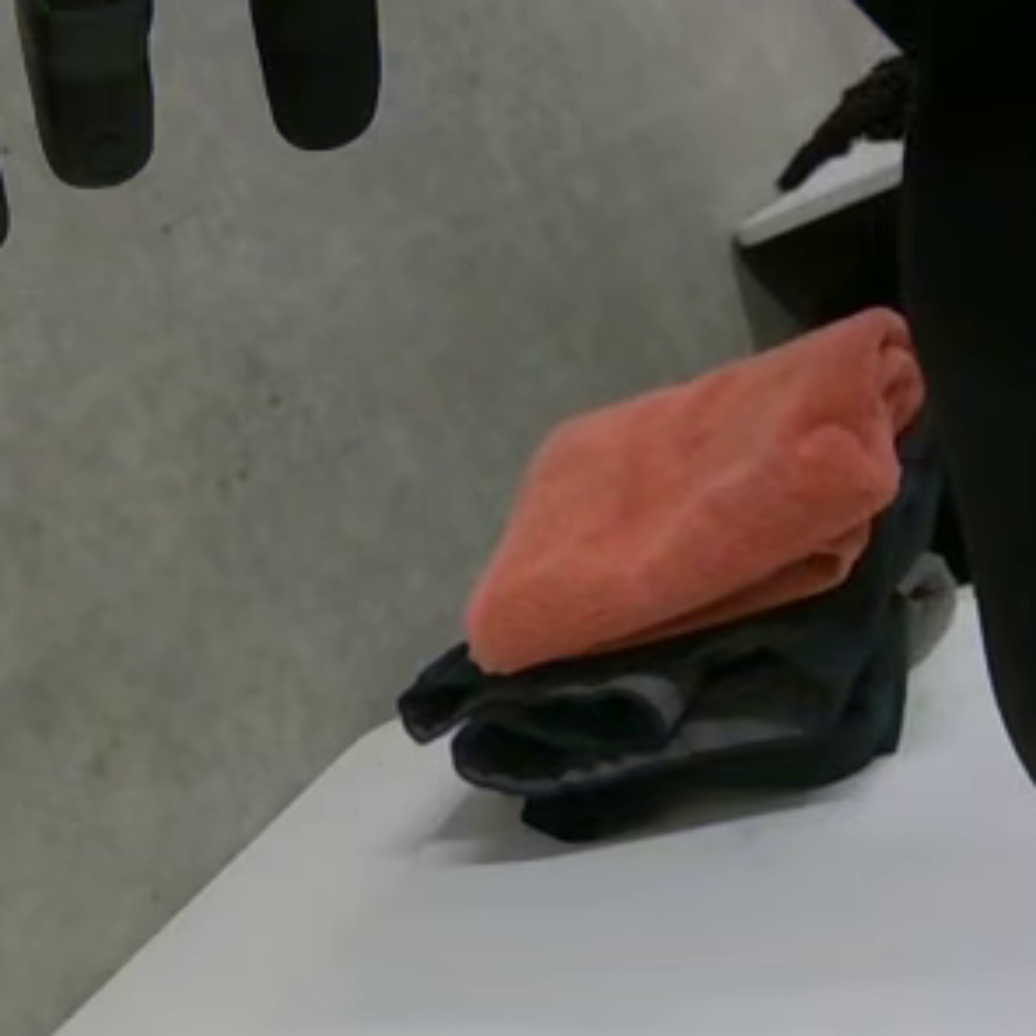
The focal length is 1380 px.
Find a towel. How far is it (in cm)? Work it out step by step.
Location: (694, 505)
Opposite edges: (478, 586), (902, 431)
Span in pixels = sqrt((902 - 478)^2 + (586 - 431)^2) = 451 px
Actual span: about 20.0 cm
Depth = focal length * actual span / span in pixels = 1380 * 20.0 / 451 = 61.2 cm
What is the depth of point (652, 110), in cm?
159.4
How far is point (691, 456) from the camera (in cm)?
62.6
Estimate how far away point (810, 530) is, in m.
0.55
